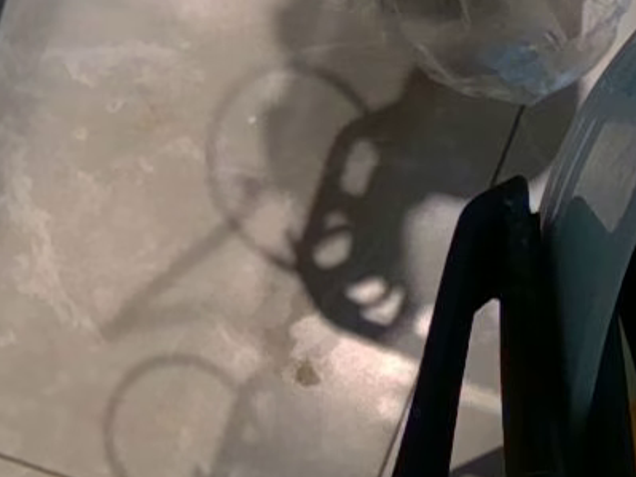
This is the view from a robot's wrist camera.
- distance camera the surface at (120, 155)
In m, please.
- 0.781 m
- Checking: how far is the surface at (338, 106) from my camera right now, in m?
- 0.760 m
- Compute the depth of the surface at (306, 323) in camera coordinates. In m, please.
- 0.790 m
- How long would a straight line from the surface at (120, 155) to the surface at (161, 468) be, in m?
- 0.241 m
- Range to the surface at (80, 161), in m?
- 0.784 m
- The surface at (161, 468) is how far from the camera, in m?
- 0.819 m
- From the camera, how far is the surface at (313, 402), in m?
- 0.800 m
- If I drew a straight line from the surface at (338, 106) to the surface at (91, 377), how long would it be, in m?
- 0.278 m
